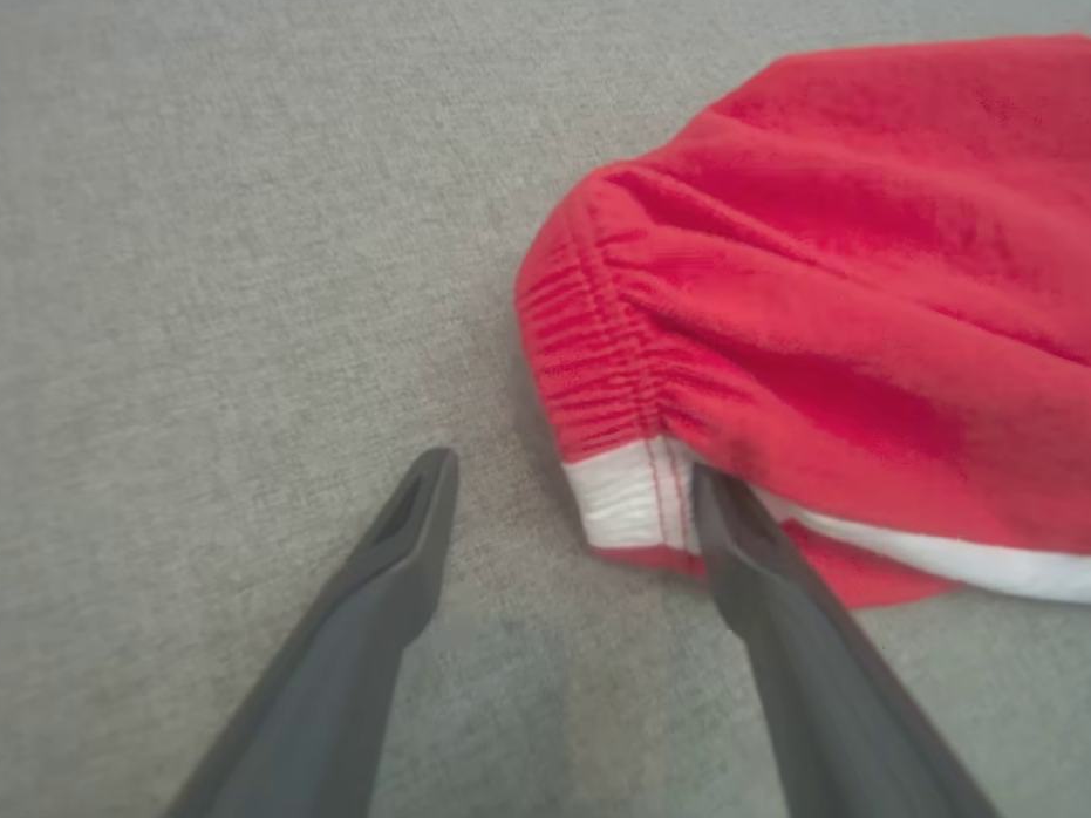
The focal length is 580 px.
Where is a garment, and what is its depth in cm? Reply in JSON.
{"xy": [939, 298], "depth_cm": 10.2}
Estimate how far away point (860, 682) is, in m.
0.062
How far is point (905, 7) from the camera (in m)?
0.243
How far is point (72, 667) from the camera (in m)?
0.080
